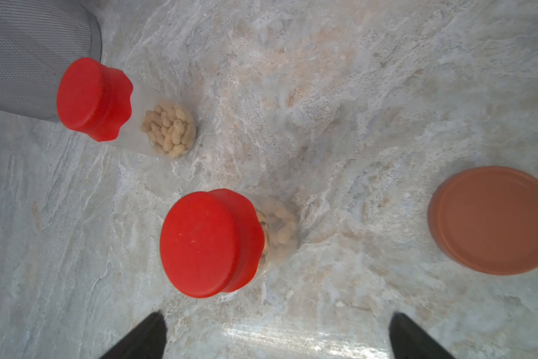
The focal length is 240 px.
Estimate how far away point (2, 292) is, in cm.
47.5
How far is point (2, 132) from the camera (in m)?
0.532
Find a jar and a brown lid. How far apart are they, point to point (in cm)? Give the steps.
Jar: at (109, 106), depth: about 21.9 cm
Brown lid: at (495, 213), depth: about 19.0 cm
Gap in the image plane: about 34.3 cm
Depth gap = 21.9 - 19.0 = 2.9 cm
Total distance = sqrt(gap in the image plane^2 + depth gap^2) = sqrt(34.3^2 + 2.9^2) = 34.4 cm
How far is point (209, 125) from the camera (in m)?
0.321
